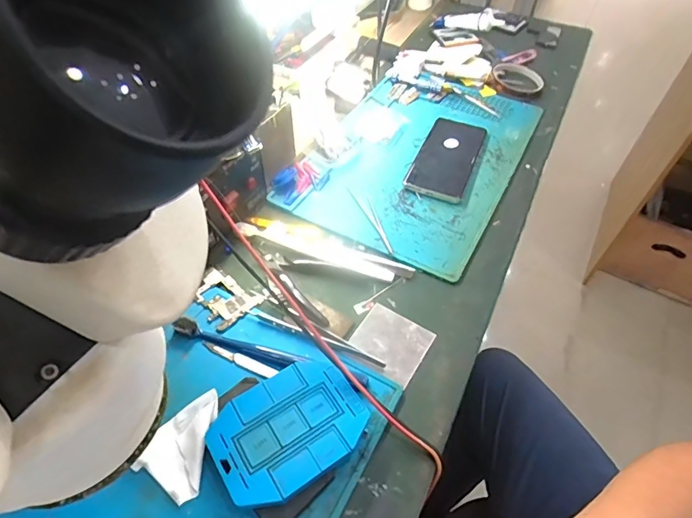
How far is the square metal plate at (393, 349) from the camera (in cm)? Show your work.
Edge pixels: (358, 325), (421, 362)
Physical size across the view ~ 7.0 cm
Apparent size = sqrt((421 - 358)**2 + (362 - 325)**2) = 73 px
Focal length ~ 450 px
Distance = focal length * physical size / apparent size = 450 * 7.0 / 73 = 43.2 cm
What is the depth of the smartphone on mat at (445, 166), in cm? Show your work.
Edge pixels: (460, 122), (430, 196)
Physical size across the view ~ 10.8 cm
Apparent size = sqrt((460 - 430)**2 + (196 - 122)**2) = 80 px
Distance = focal length * physical size / apparent size = 450 * 10.8 / 80 = 60.8 cm
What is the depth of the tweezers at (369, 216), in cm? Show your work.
Edge pixels: (349, 188), (393, 256)
Physical size across the view ~ 9.6 cm
Apparent size = sqrt((393 - 349)**2 + (256 - 188)**2) = 81 px
Distance = focal length * physical size / apparent size = 450 * 9.6 / 81 = 53.3 cm
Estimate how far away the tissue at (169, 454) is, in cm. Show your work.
Edge pixels: (216, 391), (153, 478)
Physical size across the view ~ 8.5 cm
Apparent size = sqrt((216 - 153)**2 + (478 - 391)**2) = 107 px
Distance = focal length * physical size / apparent size = 450 * 8.5 / 107 = 35.7 cm
